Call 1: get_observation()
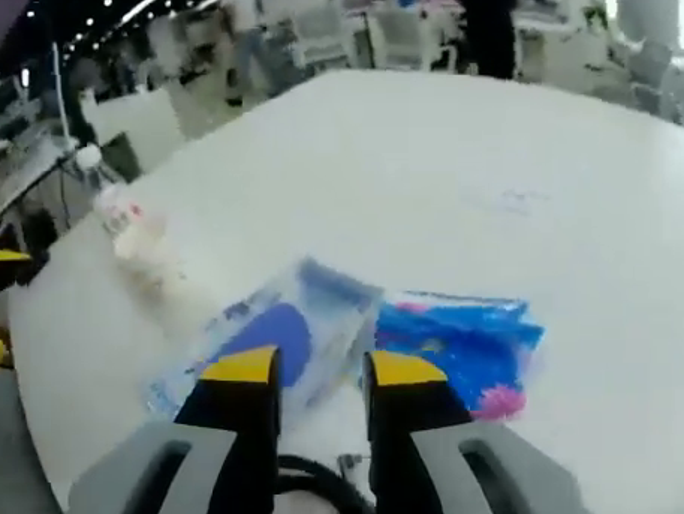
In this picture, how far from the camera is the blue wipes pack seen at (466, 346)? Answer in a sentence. Its depth is about 0.226m.
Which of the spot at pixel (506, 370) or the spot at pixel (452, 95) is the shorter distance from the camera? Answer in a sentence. That would be the spot at pixel (506, 370).
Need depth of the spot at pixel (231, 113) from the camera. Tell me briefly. Depth: 3.325m.
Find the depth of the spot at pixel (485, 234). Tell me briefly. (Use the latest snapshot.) Close to 0.333m.
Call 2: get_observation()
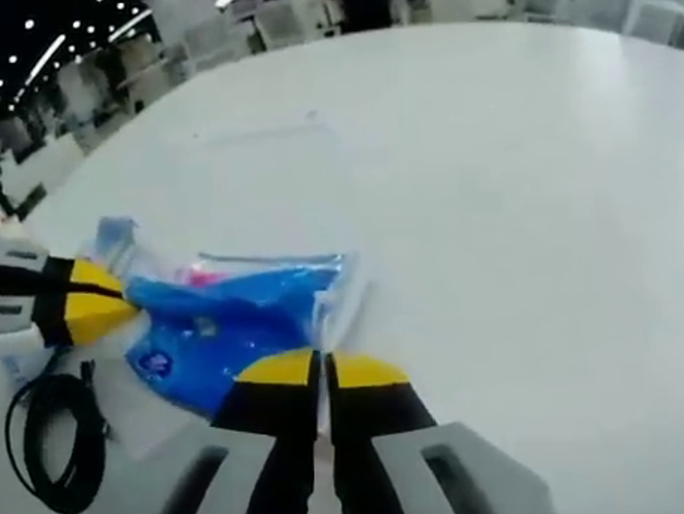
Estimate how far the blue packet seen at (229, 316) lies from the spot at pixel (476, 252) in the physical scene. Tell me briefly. Just about 0.141m.
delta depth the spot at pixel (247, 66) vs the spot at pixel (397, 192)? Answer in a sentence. The spot at pixel (247, 66) is 0.525m farther back.
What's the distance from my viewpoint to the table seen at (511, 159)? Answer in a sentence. Its depth is about 0.220m.
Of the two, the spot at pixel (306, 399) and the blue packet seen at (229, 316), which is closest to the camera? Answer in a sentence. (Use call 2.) I'd say the spot at pixel (306, 399).
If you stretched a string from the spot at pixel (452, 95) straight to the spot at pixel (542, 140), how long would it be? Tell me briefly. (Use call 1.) Just about 0.290m.
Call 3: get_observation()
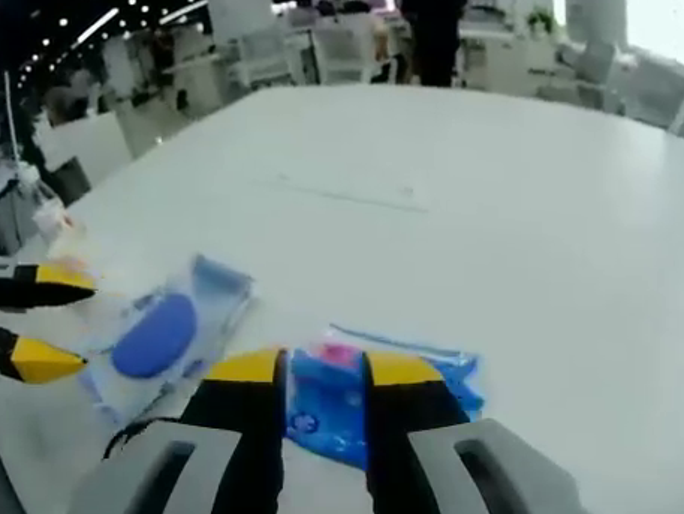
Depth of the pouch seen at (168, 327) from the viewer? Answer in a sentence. I'd estimate 0.276m.
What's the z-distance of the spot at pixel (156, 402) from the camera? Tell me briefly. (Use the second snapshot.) Approximately 0.150m.
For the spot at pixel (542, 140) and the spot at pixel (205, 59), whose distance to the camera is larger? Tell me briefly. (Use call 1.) Probably the spot at pixel (205, 59).
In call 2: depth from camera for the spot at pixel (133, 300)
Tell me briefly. Close to 0.153m.
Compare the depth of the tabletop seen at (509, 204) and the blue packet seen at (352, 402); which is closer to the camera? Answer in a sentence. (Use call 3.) That's the blue packet.
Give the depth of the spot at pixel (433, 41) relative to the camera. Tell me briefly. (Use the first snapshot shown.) About 1.986m.
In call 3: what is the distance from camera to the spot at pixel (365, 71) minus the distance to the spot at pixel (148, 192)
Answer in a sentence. The spot at pixel (365, 71) sits 1.679m further back.
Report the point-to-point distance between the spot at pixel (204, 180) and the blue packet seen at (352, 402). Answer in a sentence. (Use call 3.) It's about 0.476m.
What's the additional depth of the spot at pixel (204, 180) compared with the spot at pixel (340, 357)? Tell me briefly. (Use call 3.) Around 0.279m deeper.
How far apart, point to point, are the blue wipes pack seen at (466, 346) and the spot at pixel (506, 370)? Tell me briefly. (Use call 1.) Straight line: 0.039m.
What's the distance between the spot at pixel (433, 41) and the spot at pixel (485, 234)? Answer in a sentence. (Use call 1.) The distance is about 2.392m.
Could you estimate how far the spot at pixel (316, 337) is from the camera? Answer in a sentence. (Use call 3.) I'd say 0.272m.
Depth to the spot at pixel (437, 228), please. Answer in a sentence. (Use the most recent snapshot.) It's 0.358m away.
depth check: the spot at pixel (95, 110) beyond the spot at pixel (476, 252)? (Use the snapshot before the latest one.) Yes
